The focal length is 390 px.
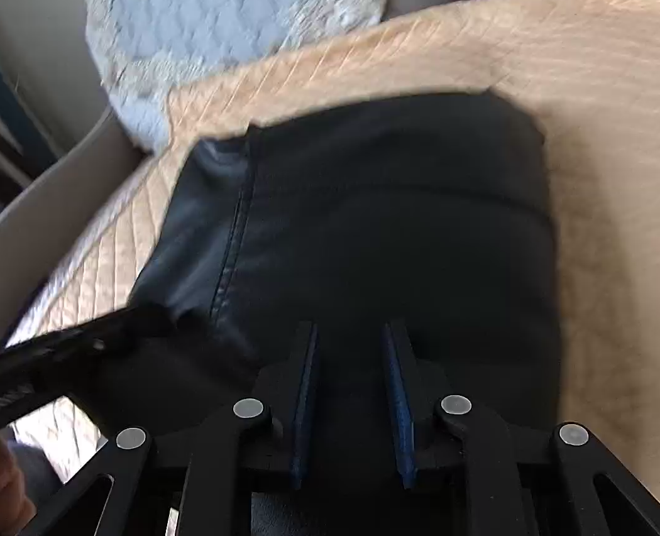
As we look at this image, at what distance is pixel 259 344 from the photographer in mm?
131

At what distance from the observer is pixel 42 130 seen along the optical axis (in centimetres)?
116.8

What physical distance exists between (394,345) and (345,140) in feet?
0.38

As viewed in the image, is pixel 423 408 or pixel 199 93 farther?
pixel 199 93

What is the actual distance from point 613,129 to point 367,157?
19.2cm

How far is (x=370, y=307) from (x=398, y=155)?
0.08 meters

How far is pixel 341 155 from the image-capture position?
17.7 cm

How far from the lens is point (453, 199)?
0.15 meters

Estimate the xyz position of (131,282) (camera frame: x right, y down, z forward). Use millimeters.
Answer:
(-167, 15, 296)

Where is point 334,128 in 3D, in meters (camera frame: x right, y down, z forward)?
(0.002, -0.071, 0.190)

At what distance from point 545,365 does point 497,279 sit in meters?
0.04

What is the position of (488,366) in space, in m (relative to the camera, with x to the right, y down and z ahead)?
(0.048, 0.031, 0.111)

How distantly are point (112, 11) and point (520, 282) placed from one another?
85.1 centimetres

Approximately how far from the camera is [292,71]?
1.635ft

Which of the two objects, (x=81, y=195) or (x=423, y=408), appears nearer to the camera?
(x=423, y=408)

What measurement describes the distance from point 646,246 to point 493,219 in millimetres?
100

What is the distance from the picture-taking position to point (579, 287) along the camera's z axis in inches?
6.53

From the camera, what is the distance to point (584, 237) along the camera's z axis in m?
0.18

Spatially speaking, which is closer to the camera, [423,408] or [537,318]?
[423,408]

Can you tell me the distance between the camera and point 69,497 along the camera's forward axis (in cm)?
5.1

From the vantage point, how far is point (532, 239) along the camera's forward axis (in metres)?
0.14

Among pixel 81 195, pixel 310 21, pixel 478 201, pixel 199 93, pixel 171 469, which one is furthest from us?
pixel 81 195

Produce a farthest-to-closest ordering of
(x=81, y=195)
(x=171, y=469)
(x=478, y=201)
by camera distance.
(x=81, y=195)
(x=478, y=201)
(x=171, y=469)
